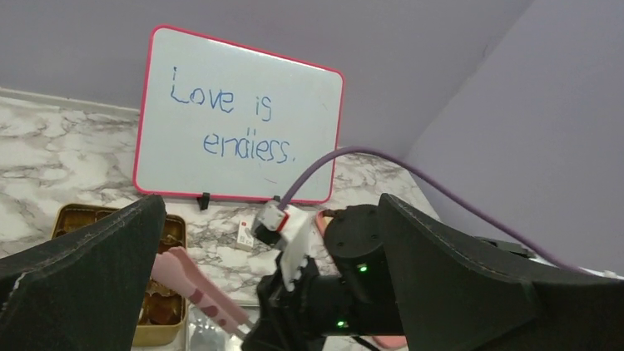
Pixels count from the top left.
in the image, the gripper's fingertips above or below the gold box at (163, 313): above
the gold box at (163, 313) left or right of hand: left
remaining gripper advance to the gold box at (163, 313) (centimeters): 6.9
